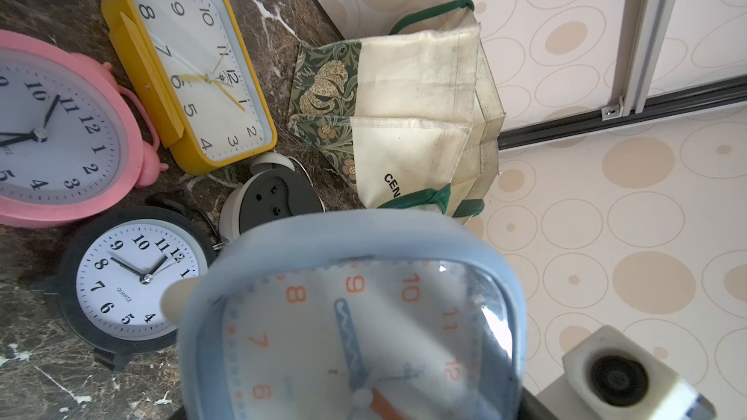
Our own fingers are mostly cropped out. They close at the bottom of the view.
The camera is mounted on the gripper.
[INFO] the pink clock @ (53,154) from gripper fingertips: 10 in.
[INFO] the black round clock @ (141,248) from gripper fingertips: 9 in.
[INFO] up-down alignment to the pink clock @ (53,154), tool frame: 2 in up.
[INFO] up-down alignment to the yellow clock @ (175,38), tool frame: 5 in up.
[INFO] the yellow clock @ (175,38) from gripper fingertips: 12 in.
